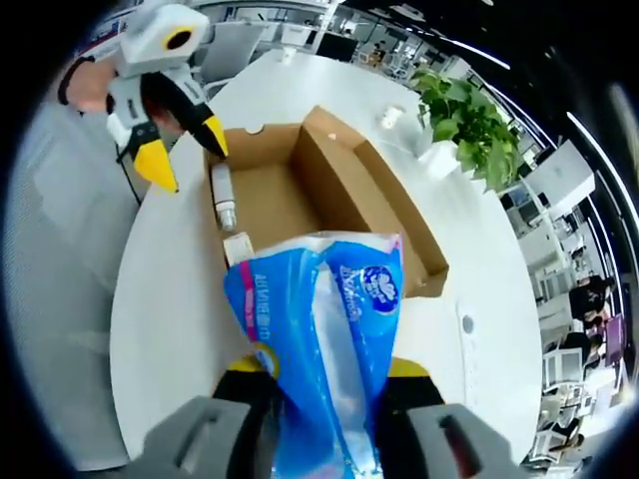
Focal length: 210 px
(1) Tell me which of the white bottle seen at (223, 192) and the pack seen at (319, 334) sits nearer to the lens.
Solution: pack
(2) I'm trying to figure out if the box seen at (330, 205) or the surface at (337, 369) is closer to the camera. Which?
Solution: surface at (337, 369)
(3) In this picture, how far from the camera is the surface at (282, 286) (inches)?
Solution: 3.2
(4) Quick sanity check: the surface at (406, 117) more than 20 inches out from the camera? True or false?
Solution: True
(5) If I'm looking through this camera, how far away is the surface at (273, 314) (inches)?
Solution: 3.1
